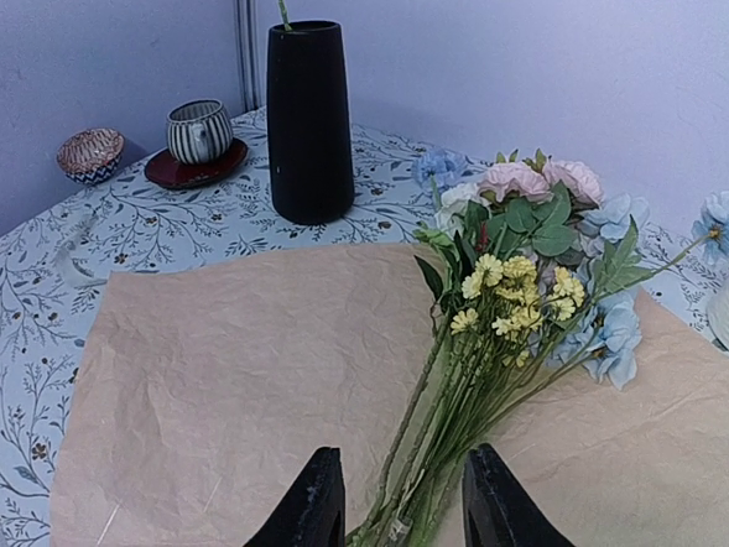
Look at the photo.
[request] Which way, left or right, should you tell someone standing in front of the camera and facing it to turn so the pale blue bloom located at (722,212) is straight ahead?
Options: right | left
[reply] left
[request] For an observer way out past the pale blue bloom and the black vase, facing the camera, which would be the foreground object, the pale blue bloom or the black vase?
Options: the pale blue bloom | the black vase
[reply] the black vase
[request] Looking through the wrist camera, on which side of the gripper would you not find the green leaf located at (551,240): left or right?
Options: left | right
[reply] left
[request] Were the wrist camera rolled upside down about its lens axis, would the green leaf show up to the left or right of the black vase?
Options: left | right
[reply] left
[request] Which is horizontally closer to the right edge of the image, the black vase or the pale blue bloom?
Options: the black vase | the pale blue bloom
[reply] the pale blue bloom
